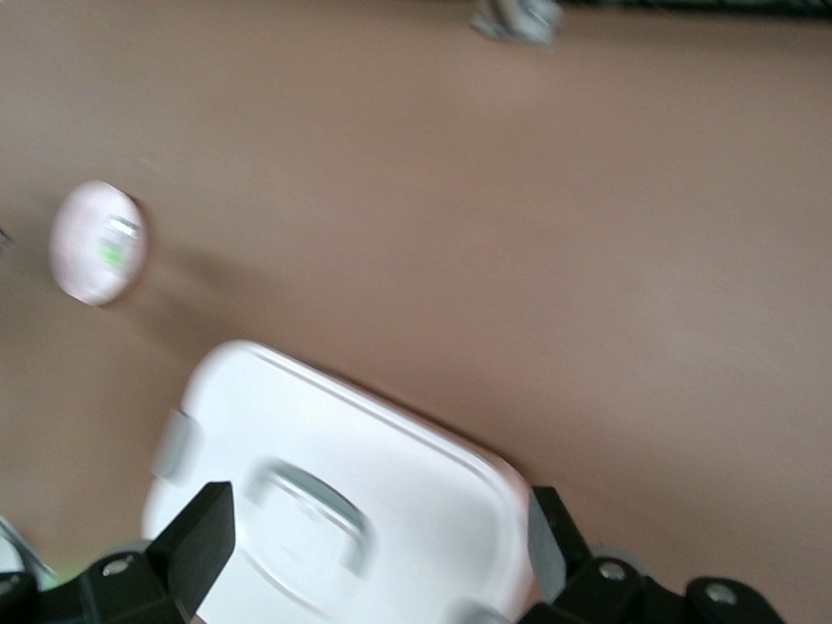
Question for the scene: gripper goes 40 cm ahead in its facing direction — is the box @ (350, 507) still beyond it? no
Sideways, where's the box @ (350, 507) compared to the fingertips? left: 1.6 in
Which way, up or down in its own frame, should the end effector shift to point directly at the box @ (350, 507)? down
